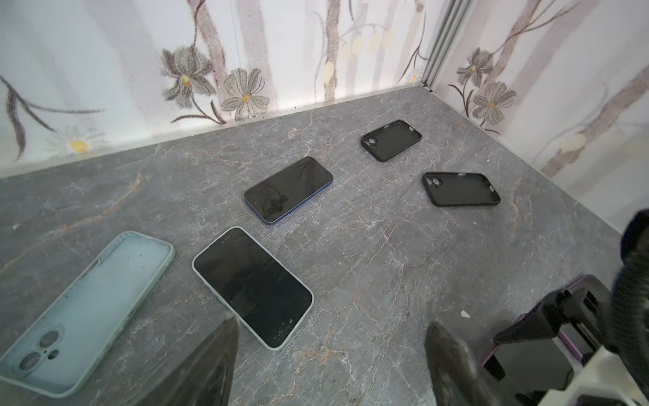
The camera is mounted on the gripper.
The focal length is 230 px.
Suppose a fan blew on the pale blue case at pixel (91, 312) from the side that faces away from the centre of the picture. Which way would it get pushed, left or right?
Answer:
right
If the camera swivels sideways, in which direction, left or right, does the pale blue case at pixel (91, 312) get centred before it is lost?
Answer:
left
